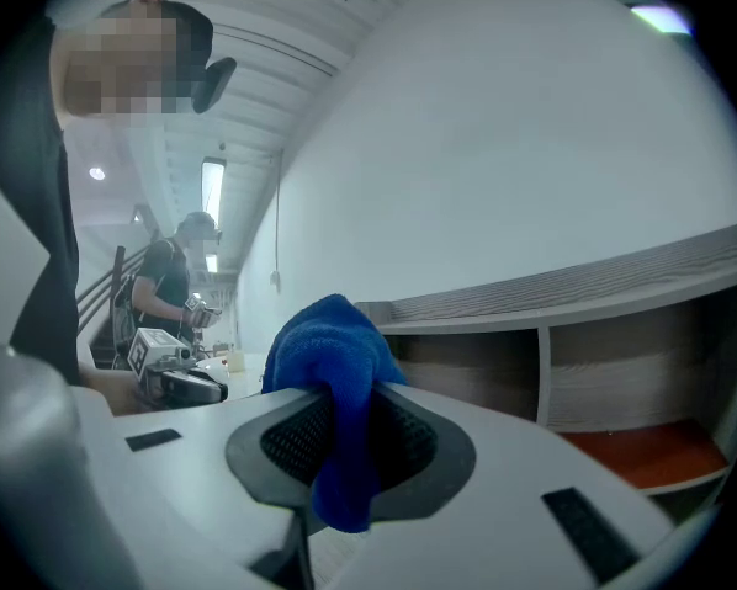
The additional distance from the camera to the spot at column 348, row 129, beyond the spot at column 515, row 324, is nineteen inches.
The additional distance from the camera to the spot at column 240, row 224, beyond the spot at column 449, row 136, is eighty-seven inches.
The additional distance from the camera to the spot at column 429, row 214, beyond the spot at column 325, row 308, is eleven inches.
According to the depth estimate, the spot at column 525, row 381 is ten inches from the camera.
